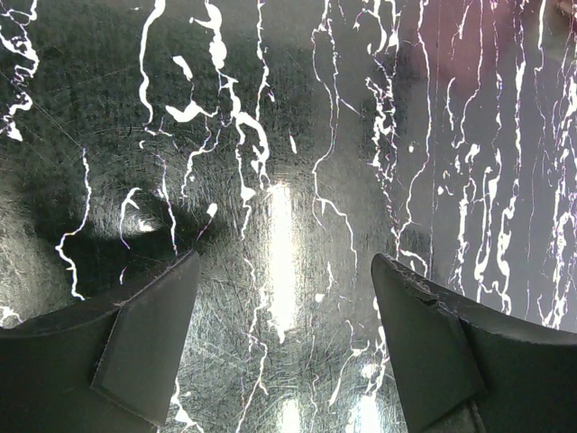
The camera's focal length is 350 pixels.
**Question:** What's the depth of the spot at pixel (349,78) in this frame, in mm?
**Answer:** approximately 216 millimeters

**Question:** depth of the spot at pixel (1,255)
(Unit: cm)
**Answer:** approximately 13.3 centimeters

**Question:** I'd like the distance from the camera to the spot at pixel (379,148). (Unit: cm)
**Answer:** approximately 23.6 centimeters

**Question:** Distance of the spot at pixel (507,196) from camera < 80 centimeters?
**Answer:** yes

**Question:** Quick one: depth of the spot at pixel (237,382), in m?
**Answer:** approximately 0.196 meters

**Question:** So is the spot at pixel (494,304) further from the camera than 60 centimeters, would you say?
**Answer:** no

